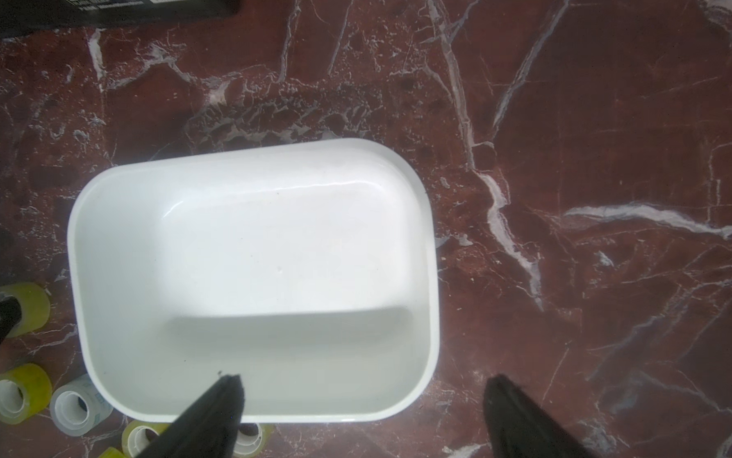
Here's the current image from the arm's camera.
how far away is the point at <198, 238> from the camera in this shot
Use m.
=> ~0.243 metres
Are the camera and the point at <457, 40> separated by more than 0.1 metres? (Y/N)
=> Y
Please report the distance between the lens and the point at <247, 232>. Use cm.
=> ~23.9 centimetres
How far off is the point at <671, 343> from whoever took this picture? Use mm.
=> ~219 millimetres
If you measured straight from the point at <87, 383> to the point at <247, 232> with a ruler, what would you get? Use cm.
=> ~21.1 centimetres
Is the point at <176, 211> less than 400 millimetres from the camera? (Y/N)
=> Y
